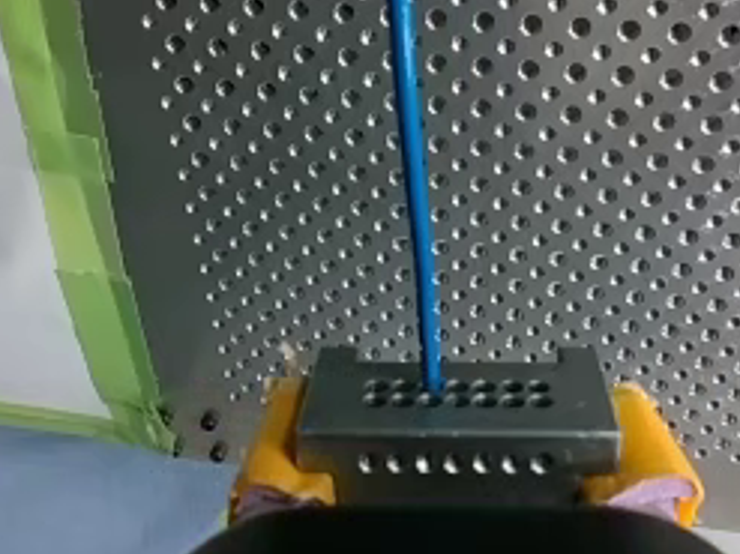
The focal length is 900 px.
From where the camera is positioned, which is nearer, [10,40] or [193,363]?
[10,40]

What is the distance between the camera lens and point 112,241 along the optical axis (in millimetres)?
507

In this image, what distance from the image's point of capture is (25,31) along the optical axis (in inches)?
17.13

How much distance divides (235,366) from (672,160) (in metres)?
0.286

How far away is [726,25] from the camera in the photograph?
355mm

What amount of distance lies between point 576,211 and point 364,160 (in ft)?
0.346

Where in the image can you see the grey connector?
(462,408)

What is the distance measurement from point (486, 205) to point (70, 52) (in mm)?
208

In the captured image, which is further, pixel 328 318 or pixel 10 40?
pixel 328 318

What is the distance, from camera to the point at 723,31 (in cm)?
36.1

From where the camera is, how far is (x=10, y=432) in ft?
2.309

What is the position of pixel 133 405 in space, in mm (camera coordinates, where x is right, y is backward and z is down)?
(-151, -596, 83)

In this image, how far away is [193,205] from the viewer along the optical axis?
48.1 cm

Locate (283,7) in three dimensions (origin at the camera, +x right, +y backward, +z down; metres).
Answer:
(-0.037, -0.396, -0.116)

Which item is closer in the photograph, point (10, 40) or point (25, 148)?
point (10, 40)

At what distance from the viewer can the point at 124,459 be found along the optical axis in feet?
2.296

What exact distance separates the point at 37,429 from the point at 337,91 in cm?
36.9

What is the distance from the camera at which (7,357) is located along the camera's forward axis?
598 millimetres
